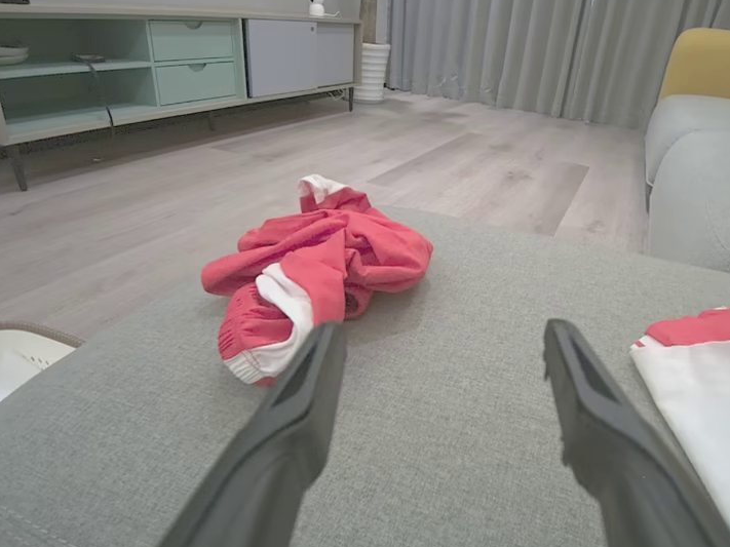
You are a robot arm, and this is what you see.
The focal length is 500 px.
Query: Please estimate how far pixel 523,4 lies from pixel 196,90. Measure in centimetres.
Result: 244.2
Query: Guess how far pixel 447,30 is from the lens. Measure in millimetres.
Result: 3706
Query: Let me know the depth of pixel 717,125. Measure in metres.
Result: 1.457
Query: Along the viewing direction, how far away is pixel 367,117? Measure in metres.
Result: 2.976
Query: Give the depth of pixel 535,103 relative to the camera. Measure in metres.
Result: 3.561
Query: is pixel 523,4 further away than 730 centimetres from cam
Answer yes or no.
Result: No
